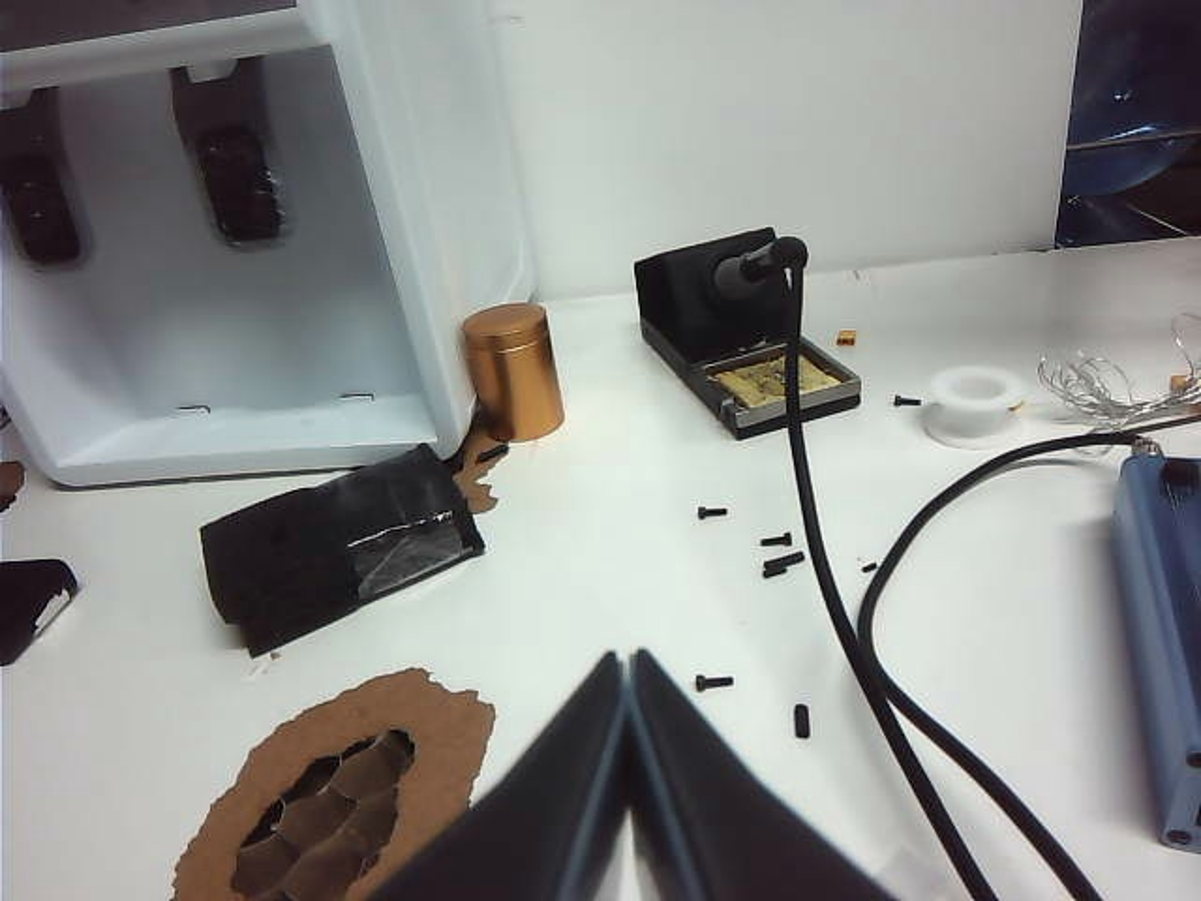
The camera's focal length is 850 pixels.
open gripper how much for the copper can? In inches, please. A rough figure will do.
2
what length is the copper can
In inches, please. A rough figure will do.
3
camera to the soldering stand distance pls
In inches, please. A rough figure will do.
20
